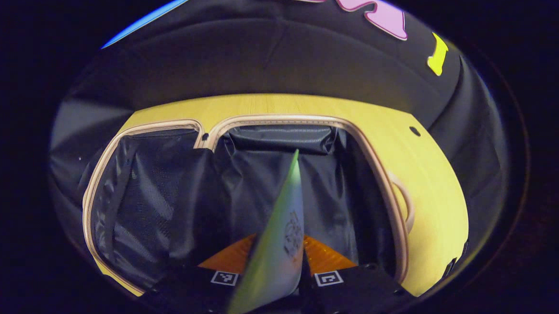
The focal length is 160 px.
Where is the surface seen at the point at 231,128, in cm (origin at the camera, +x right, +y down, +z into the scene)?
(-6.7, -4.6, 20.7)

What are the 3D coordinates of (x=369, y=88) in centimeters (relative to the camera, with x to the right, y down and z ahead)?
(26.2, -23.3, 35.1)

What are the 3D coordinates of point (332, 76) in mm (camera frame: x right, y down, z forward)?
(136, -236, 327)

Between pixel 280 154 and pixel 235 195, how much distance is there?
94 mm

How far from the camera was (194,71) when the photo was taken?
25.6 centimetres

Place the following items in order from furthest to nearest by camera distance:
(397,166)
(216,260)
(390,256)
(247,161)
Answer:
1. (397,166)
2. (247,161)
3. (390,256)
4. (216,260)

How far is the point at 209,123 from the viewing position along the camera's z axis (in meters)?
0.296

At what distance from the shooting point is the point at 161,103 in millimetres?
315

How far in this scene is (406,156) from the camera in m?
0.310

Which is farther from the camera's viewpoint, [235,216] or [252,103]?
[252,103]

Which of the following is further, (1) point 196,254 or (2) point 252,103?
(2) point 252,103

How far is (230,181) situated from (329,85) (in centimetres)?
36.4

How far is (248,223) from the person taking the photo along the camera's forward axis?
15.9 cm

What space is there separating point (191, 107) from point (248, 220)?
1.096 ft

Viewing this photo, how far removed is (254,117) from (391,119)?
1.520 feet

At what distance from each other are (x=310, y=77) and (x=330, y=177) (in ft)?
0.930

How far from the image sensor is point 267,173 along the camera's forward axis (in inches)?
8.14

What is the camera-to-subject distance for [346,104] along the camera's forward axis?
1.318 feet

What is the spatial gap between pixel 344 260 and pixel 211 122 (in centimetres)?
33.4

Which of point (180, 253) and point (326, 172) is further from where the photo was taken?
point (326, 172)

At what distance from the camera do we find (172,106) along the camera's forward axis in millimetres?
324

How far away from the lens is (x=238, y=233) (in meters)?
0.148

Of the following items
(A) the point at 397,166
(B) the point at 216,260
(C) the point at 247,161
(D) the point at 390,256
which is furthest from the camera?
(A) the point at 397,166
